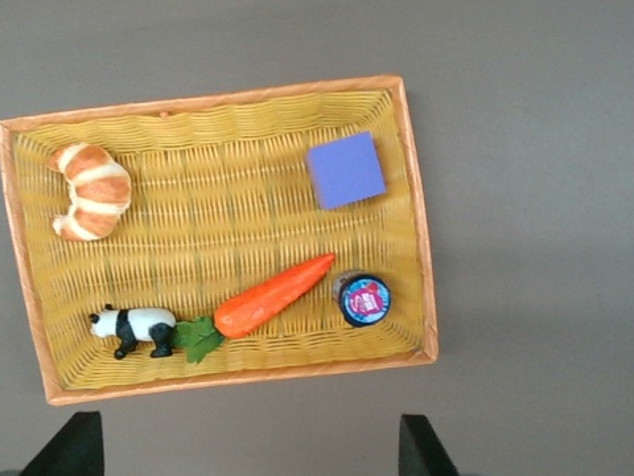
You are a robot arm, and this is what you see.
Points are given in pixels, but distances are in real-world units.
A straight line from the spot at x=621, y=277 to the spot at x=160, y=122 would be 52.1 centimetres long.
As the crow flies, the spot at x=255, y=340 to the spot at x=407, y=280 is 17.6 centimetres.
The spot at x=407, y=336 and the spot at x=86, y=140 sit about 38.4 centimetres from each other.
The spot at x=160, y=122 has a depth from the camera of 49.8 centimetres.
